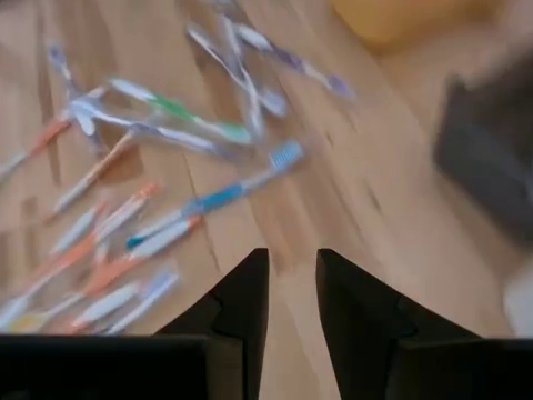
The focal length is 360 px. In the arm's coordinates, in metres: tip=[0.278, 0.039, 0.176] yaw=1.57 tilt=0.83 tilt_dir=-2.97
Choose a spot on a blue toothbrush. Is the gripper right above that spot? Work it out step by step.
Blue toothbrush: pixel (287, 153)
Spot straight below the gripper: (316, 331)
Gap right in the image ~ -0.018 m
Gap up in the image ~ 0.159 m
Image right, in the arm's axes = (cos(yaw), sin(yaw)) = (cos(1.57), sin(1.57)) = (0.001, 1.000)
Image up, in the arm's axes = (-sin(yaw), cos(yaw)) = (-1.000, 0.001)
Move = gap right * image right + gap up * image up = -0.018 * (0.001, 1.000) + 0.159 * (-1.000, 0.001) = (-0.159, -0.018) m
New position = tip + move = (0.278, 0.039) + (-0.159, -0.018) = (0.119, 0.021) m
Distance to move = sqrt((-0.159)**2 + (-0.018)**2) = 0.160 m
Lined up (within 0.02 m)? 0.160 >= 0.02, so no
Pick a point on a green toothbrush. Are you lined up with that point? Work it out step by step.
Green toothbrush: pixel (230, 131)
Spot straight below the gripper: (316, 331)
Gap right in the image ~ -0.072 m
Gap up in the image ~ 0.187 m
Image right, in the arm's axes = (cos(yaw), sin(yaw)) = (cos(1.57), sin(1.57)) = (0.001, 1.000)
Image up, in the arm's axes = (-sin(yaw), cos(yaw)) = (-1.000, 0.001)
Move = gap right * image right + gap up * image up = -0.072 * (0.001, 1.000) + 0.187 * (-1.000, 0.001) = (-0.187, -0.072) m
New position = tip + move = (0.278, 0.039) + (-0.187, -0.072) = (0.091, -0.033) m
Distance to move = sqrt((-0.187)**2 + (-0.072)**2) = 0.200 m
Lined up (within 0.02 m)? 0.200 >= 0.02, so no
